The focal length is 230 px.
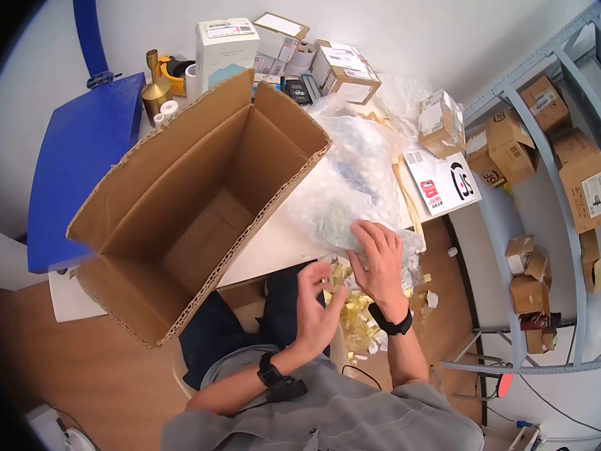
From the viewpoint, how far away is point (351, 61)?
1.776 ft

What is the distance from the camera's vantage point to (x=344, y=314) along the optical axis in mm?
1129

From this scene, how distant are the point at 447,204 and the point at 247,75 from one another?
0.65m

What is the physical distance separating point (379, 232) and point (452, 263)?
1503mm

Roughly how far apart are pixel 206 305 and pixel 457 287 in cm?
164.8

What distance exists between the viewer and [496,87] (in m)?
0.57

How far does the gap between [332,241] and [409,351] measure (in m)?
0.28

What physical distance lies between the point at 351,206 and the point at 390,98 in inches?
19.79

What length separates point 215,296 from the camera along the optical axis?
64.4cm

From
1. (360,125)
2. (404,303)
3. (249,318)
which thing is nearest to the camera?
(404,303)

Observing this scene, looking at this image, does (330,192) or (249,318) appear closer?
(330,192)

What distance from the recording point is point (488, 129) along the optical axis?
2.384 ft

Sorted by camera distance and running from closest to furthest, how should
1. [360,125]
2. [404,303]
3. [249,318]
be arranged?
[404,303]
[360,125]
[249,318]

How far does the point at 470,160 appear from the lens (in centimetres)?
82.3

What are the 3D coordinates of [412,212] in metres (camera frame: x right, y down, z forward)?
(0.294, -0.034, 0.562)

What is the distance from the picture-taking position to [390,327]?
40.0 centimetres

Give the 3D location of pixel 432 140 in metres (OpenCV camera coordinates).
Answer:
(0.377, -0.250, 0.559)

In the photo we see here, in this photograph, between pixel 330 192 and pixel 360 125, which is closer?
pixel 330 192

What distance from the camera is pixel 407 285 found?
3.748ft

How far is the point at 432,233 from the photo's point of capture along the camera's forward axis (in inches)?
59.97

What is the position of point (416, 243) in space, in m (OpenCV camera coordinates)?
(0.241, 0.038, 0.440)

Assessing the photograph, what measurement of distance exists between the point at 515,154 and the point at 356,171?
71.4 cm
